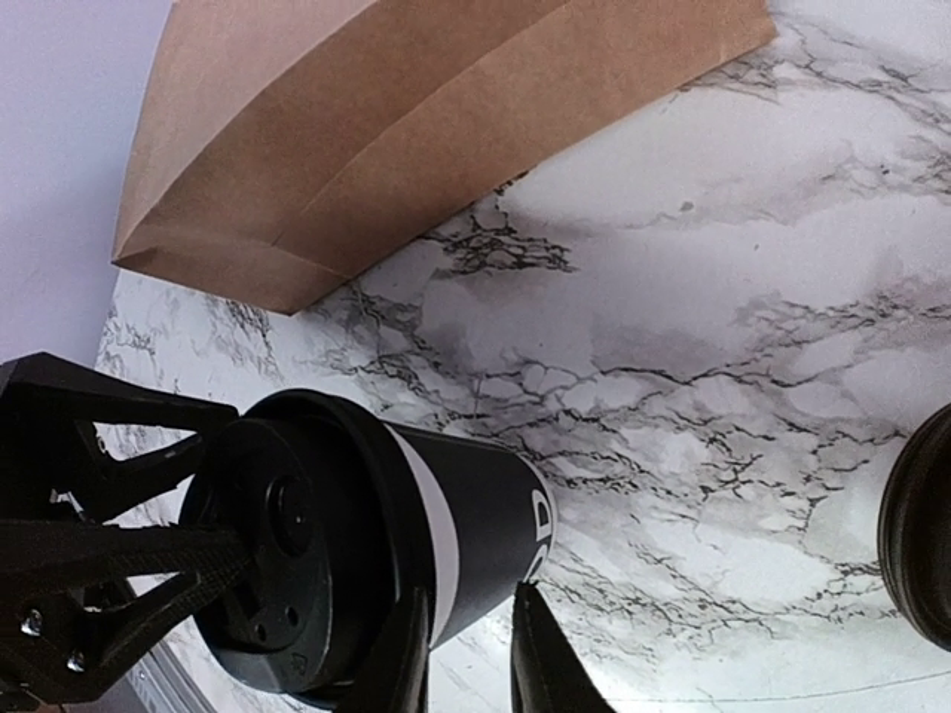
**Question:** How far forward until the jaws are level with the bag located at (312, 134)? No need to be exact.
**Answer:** 14 centimeters

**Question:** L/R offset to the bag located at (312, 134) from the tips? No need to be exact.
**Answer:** left by 6 centimeters

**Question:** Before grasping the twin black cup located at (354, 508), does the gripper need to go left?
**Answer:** yes

